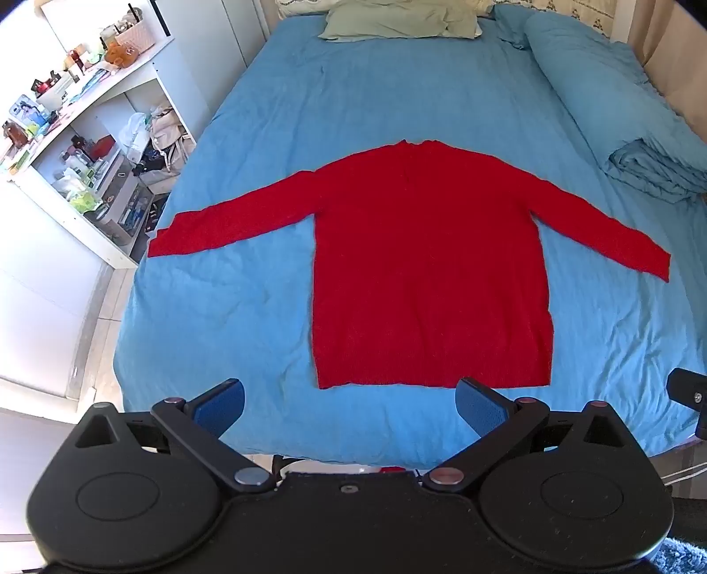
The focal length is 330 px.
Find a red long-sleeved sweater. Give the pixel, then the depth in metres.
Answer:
(428, 274), 0.560 metres

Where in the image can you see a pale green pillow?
[397, 19]

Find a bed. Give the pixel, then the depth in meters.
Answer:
(274, 132), 0.779 meters

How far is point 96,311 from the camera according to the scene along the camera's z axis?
3.782 ft

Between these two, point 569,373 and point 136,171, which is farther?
point 136,171

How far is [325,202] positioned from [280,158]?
212mm

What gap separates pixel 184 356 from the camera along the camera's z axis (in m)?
0.552

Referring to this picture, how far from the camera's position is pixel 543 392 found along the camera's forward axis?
46.0 cm

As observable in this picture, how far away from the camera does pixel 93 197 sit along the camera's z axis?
876 mm

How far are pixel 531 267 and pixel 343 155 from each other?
19.04 inches

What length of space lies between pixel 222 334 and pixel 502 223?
0.576 meters

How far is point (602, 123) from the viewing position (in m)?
0.544

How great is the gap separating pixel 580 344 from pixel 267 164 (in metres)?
0.786

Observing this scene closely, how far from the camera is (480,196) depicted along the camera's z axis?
1.992 feet

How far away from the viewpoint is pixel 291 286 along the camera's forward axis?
23.05 inches

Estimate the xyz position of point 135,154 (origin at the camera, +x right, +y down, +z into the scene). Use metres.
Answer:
(-0.864, -0.619, 0.996)

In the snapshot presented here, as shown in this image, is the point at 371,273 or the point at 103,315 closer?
the point at 371,273

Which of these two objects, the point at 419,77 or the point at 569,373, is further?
the point at 419,77

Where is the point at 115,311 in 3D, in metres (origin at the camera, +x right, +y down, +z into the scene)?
(-1.026, 0.018, 1.153)

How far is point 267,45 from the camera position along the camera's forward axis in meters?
1.055
